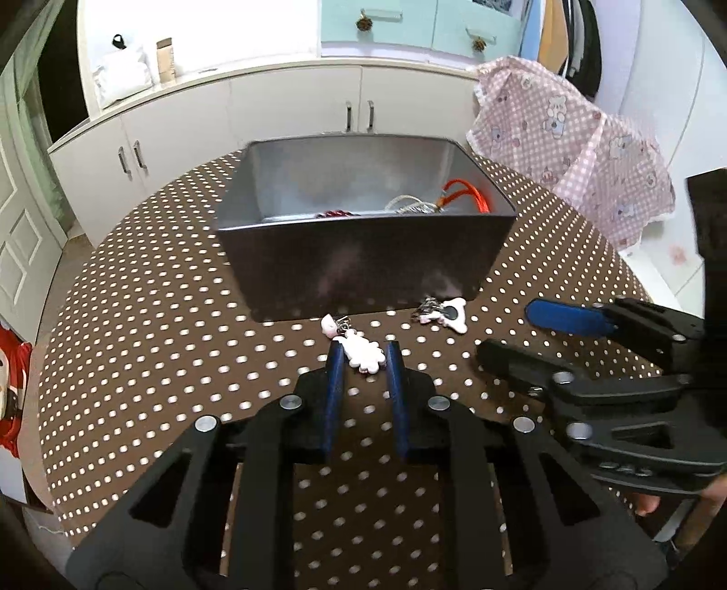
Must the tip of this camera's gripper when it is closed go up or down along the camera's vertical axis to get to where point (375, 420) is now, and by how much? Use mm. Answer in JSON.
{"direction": "down", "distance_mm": 29}

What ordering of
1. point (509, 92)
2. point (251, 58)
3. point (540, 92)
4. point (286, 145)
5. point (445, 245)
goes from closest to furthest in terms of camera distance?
point (445, 245)
point (286, 145)
point (540, 92)
point (509, 92)
point (251, 58)

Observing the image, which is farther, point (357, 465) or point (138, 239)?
point (138, 239)

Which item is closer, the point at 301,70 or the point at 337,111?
the point at 301,70

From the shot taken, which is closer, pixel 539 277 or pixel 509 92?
pixel 539 277

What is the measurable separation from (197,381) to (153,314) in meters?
0.06

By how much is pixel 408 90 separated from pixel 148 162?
838mm

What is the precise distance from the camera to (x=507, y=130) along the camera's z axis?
0.74m

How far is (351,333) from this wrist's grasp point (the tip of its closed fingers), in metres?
0.01

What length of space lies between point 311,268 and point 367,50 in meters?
0.89

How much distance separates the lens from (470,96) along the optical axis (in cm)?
74.3

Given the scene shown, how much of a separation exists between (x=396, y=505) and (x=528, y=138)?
0.90 m

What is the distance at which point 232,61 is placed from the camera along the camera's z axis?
2.586 ft

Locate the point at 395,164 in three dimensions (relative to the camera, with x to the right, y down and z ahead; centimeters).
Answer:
(2.1, -8.1, 18.4)

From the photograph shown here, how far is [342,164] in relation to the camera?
0.18 m

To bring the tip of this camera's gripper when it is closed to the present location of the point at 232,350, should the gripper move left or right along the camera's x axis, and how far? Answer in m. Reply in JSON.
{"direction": "left", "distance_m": 0.071}

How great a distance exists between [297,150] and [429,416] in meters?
0.17

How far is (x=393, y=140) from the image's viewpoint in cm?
17.0

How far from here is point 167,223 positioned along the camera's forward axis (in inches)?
7.80

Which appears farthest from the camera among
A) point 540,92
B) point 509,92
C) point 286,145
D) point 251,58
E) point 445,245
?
point 251,58

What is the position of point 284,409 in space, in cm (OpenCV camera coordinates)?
(-2.4, 3.8, 7.5)

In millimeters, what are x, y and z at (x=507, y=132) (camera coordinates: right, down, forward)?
(463, -485, 743)

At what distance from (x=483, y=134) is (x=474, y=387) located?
3.126 ft

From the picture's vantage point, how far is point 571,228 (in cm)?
23.4

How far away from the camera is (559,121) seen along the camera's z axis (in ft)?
1.74

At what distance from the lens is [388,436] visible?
11.4cm

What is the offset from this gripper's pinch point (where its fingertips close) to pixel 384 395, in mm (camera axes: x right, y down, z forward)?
(9, 20, -3)
